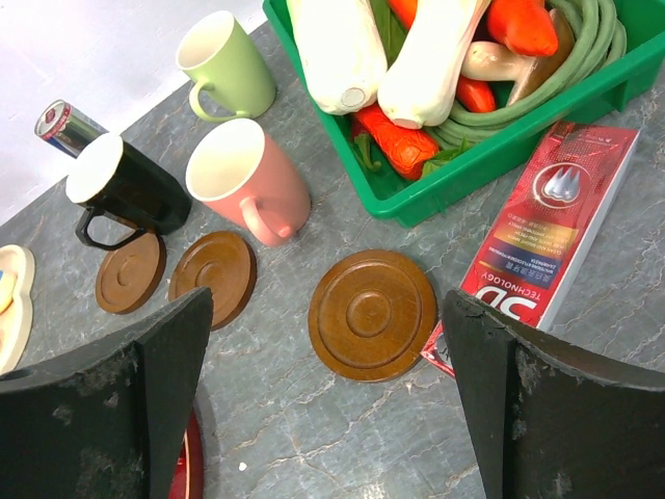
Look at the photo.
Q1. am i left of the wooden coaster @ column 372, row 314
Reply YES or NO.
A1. YES

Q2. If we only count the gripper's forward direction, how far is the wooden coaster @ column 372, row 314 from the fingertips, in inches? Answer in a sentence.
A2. The forward distance from the fingertips along the gripper's pointing direction to the wooden coaster @ column 372, row 314 is 3.5 inches.

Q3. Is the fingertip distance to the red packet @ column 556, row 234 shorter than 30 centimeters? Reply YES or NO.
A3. YES

